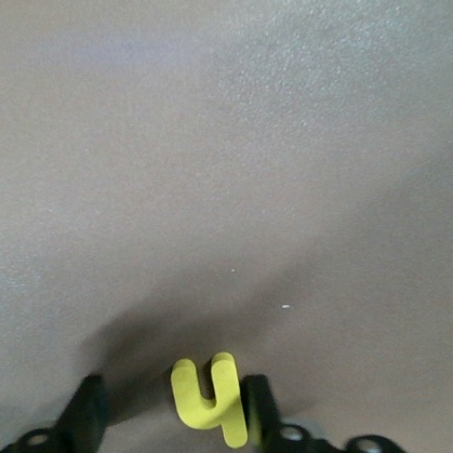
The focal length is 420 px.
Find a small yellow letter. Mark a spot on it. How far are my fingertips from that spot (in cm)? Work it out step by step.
Where the fingertips would meet: at (177, 393), depth ~ 16.4 cm
Small yellow letter: at (203, 414), depth ~ 15.1 cm
Ahead = object depth - fingertip depth = 15.1 - 16.4 = -1.3 cm
Right of the fingertips ~ 1.0 cm
Down from the fingertips ~ 0.3 cm
Total distance = sqrt(ahead**2 + right**2 + down**2) = sqrt((-1.3)**2 + 1.0**2 + 0.3**2) = 1.7 cm
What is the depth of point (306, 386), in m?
0.158
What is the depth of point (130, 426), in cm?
16.0
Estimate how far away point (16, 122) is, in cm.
14.4
